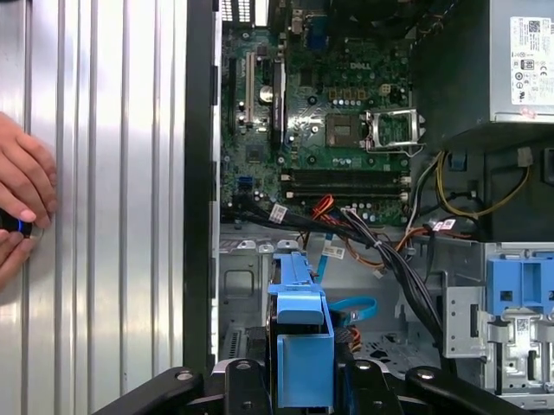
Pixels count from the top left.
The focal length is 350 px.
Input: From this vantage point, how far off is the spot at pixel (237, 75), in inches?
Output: about 16.5in
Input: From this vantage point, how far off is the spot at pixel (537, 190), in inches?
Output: about 14.3in
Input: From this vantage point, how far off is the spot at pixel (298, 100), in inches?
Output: about 16.9in
